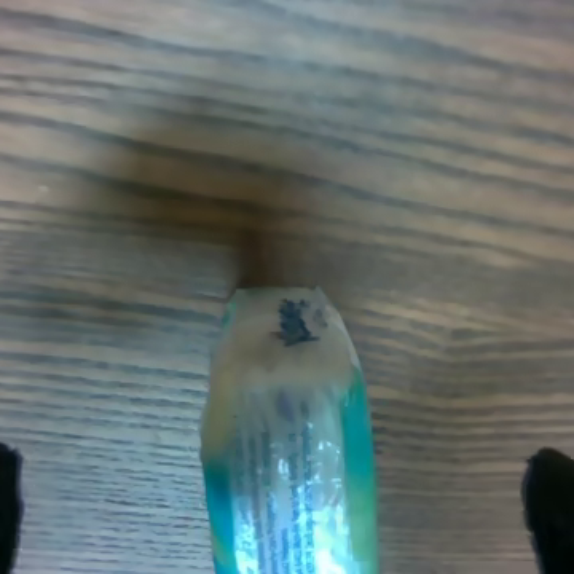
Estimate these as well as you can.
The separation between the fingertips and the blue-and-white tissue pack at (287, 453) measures 1.9 cm.
